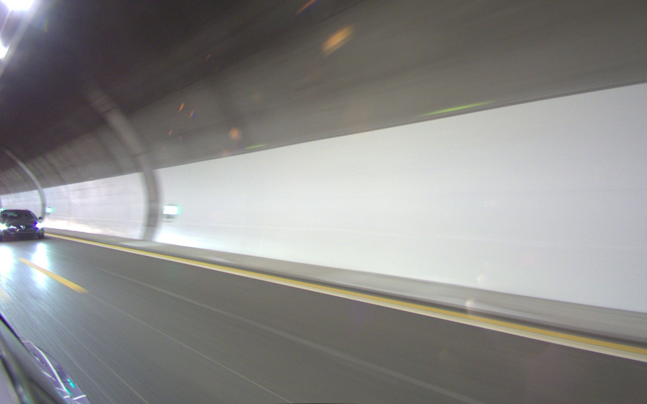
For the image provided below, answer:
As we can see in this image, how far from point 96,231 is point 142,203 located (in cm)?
572

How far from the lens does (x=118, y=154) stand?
1565cm

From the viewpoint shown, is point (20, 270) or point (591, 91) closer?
point (591, 91)

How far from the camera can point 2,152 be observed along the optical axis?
26.4 m

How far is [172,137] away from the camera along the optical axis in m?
12.1

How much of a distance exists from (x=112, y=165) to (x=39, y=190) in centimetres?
1689

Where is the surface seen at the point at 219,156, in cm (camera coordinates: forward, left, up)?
(1094, 322, 141)

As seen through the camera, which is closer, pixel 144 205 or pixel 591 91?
pixel 591 91

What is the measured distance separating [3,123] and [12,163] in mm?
9324

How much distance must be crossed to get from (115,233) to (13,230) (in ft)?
16.3

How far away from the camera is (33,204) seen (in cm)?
2996

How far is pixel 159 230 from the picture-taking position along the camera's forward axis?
46.3 feet

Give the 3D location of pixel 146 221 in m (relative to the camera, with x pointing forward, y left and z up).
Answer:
(15.06, 7.70, -0.88)

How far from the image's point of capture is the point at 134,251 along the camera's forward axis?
11478 millimetres

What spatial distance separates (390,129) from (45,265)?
30.8 ft

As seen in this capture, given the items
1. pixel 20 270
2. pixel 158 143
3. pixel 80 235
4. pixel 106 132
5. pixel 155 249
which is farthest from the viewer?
pixel 80 235

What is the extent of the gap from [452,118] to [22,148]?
93.3 ft

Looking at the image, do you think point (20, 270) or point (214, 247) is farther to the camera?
point (214, 247)

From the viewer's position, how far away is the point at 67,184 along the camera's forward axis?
22.5 meters

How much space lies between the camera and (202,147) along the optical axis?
37.2 feet

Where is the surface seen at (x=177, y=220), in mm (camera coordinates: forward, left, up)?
(13226, 5538, -732)

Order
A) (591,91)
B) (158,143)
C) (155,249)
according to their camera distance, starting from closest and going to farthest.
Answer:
1. (591,91)
2. (155,249)
3. (158,143)

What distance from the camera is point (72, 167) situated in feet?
66.6
